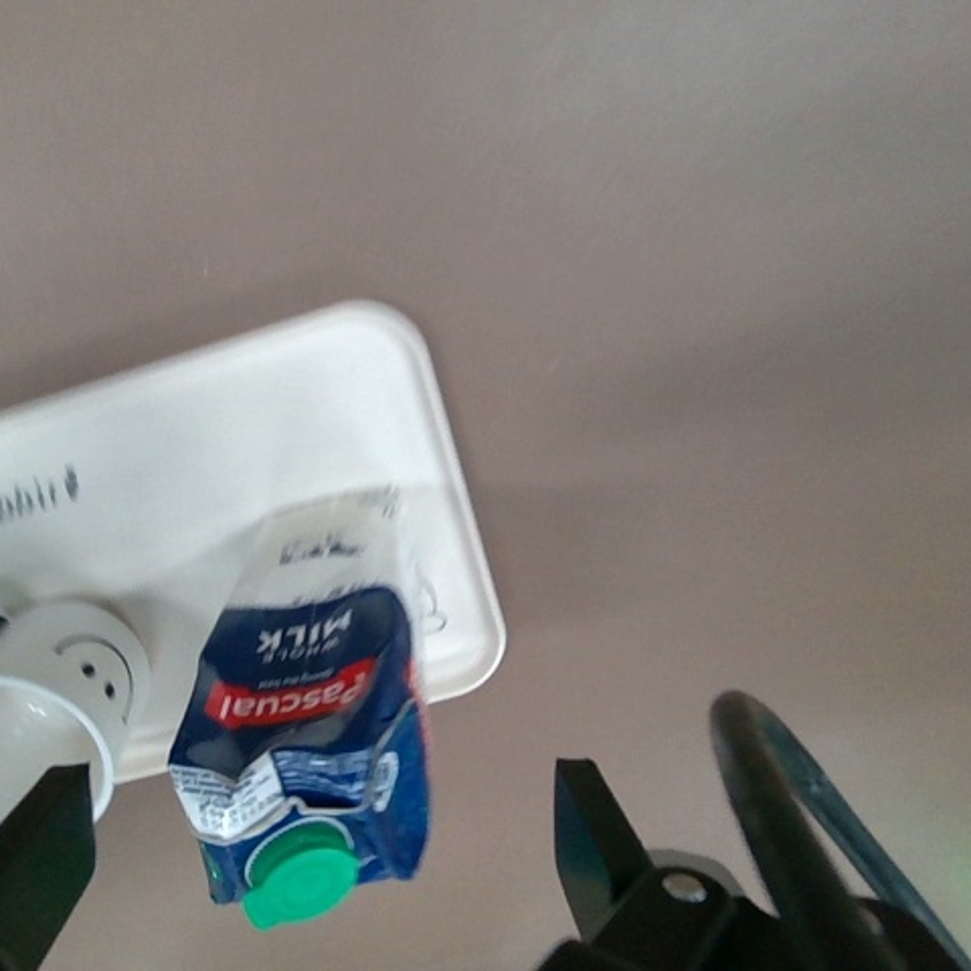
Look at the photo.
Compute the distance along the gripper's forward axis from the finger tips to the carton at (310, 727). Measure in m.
Approx. 0.051 m.
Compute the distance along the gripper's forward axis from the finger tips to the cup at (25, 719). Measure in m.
Approx. 0.223 m.
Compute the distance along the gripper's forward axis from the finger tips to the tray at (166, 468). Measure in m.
Approx. 0.240 m.
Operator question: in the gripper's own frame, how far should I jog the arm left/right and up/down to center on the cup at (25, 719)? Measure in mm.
164 mm to the left / 83 mm down.
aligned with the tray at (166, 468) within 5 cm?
No.
